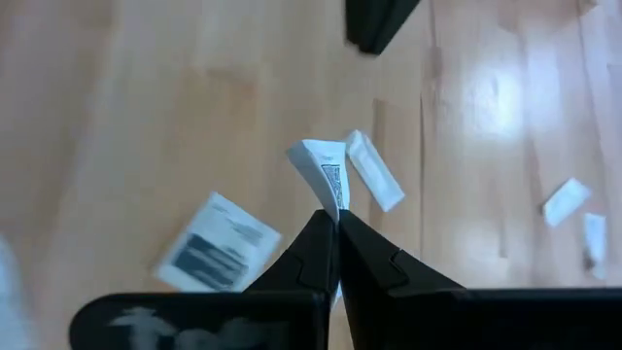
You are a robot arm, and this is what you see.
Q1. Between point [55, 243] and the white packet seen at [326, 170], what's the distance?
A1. 14.6 centimeters

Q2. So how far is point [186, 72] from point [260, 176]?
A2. 7.9 centimeters

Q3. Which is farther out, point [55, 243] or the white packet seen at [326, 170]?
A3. point [55, 243]

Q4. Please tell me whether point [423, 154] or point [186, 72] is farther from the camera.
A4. point [423, 154]

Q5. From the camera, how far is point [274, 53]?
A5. 21.9 centimeters

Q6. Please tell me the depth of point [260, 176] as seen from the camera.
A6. 20.0 centimeters

